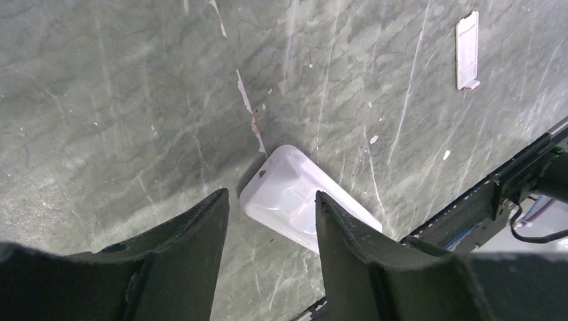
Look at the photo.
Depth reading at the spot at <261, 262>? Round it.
0.21m
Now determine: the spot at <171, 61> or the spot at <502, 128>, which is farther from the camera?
The spot at <502, 128>
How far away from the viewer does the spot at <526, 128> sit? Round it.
0.34m
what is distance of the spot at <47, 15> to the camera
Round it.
0.10m
